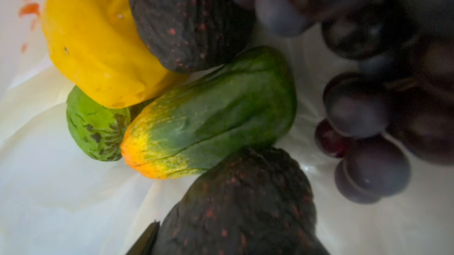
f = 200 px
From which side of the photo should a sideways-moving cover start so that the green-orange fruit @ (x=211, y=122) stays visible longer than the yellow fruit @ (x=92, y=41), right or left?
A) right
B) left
B
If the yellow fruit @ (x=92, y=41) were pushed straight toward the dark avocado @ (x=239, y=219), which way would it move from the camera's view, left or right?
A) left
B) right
B
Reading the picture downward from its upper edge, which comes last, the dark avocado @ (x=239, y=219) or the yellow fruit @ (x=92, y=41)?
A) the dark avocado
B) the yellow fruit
A
